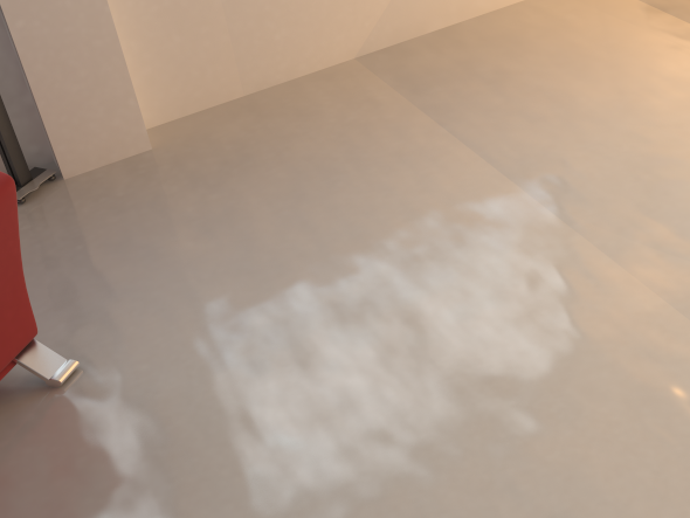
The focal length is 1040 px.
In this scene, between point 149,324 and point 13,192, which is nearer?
point 13,192

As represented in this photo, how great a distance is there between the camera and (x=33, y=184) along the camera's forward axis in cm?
452

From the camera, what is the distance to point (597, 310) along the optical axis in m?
3.35

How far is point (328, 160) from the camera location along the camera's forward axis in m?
4.38

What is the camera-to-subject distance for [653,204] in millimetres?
3765

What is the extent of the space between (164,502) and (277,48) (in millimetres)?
2572

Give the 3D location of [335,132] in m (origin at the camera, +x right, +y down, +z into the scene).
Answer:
(-0.04, -0.56, 4.56)

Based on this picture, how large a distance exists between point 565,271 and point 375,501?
112 centimetres

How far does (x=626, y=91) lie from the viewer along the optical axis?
446 cm

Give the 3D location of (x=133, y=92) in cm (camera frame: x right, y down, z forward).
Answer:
(-91, -72, 453)

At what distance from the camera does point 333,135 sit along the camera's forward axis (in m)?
4.55

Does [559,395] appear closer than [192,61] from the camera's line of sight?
Yes

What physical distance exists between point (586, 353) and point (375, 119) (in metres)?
1.78

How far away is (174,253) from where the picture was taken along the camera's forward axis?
13.1 feet

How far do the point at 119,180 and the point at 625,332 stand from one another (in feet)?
7.59

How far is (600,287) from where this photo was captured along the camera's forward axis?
3439 millimetres

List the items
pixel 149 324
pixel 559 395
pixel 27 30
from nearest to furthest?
1. pixel 559 395
2. pixel 149 324
3. pixel 27 30

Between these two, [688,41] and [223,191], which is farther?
[688,41]

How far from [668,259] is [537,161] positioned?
805 mm

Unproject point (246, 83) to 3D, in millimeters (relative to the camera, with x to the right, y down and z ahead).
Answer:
(-470, -838, 4955)

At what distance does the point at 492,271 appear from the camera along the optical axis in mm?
3598

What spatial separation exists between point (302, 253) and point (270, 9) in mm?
1496

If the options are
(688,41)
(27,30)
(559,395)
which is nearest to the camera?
(559,395)
